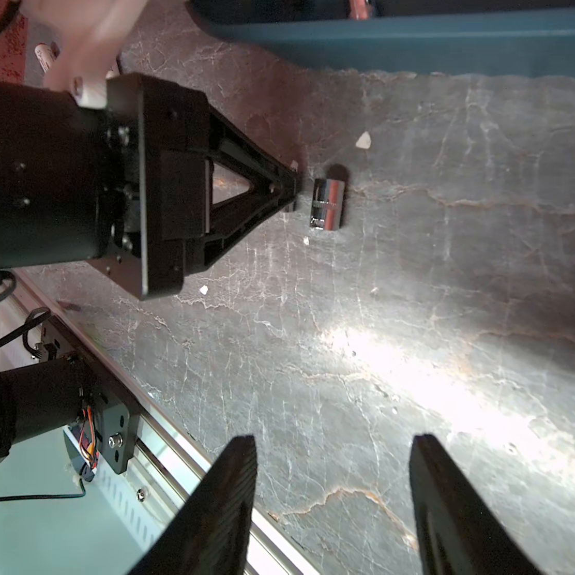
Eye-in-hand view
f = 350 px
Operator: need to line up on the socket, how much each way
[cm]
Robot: 0.1 left, then 3.0 up
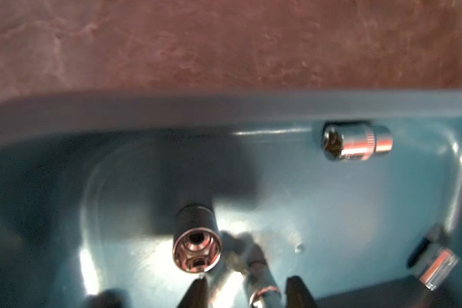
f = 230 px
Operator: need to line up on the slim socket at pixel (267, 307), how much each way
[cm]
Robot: 1.0 right, then 1.5 down
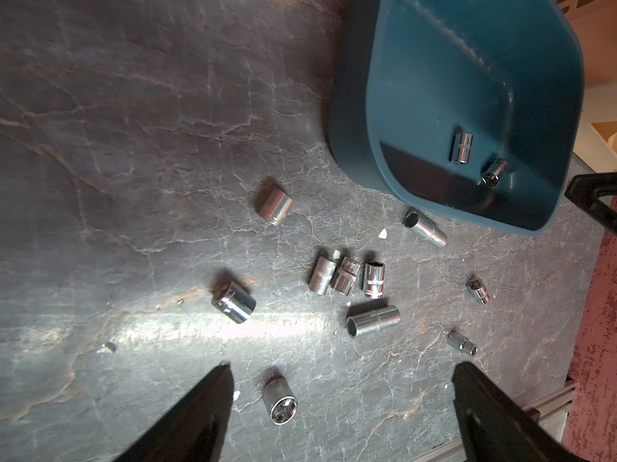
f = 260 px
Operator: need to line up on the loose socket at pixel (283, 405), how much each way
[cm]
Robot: 4.0 left, then 9.3 down
